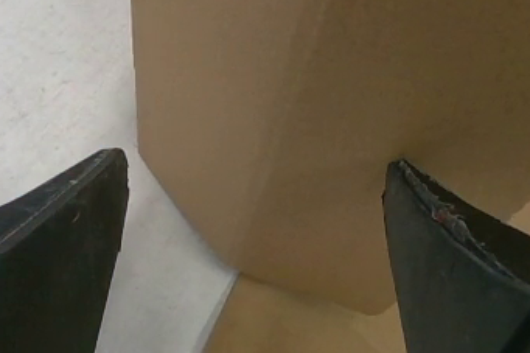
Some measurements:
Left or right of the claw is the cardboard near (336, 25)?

right

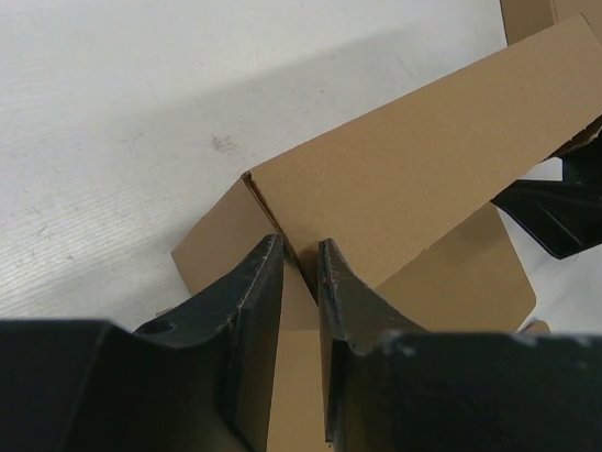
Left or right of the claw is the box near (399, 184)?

right

